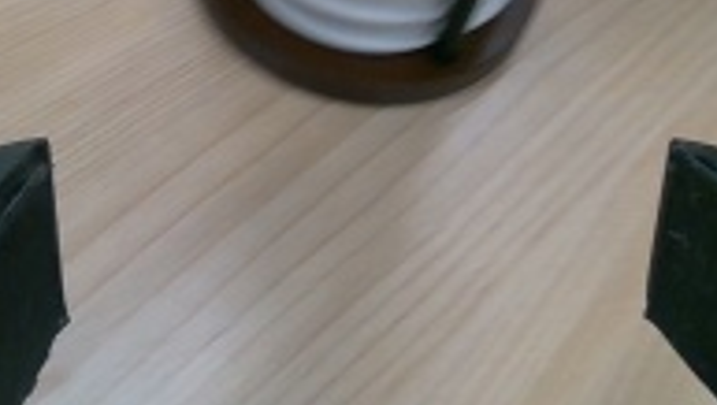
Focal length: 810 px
[request] Who's closer to the camera, the spot at x=577, y=135 or the spot at x=399, y=313? Use a full sentence.
[reply] Of the spot at x=577, y=135 and the spot at x=399, y=313, the one in front from the camera's view is the spot at x=399, y=313.
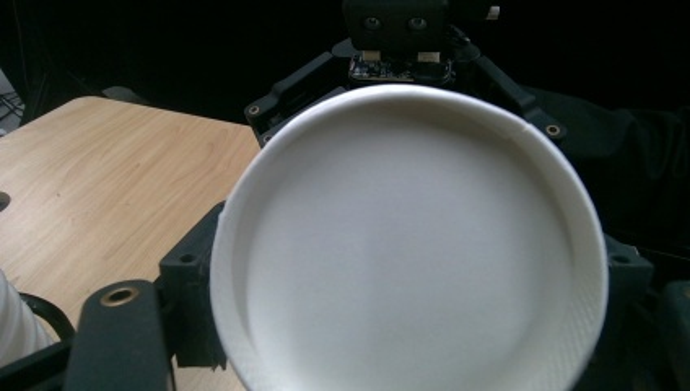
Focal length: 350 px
[request] Who's closer to the camera, the spot at x=181, y=310 or the spot at x=446, y=69? Use a full sentence.
[reply] Of the spot at x=181, y=310 and the spot at x=446, y=69, the one in front from the camera's view is the spot at x=181, y=310.
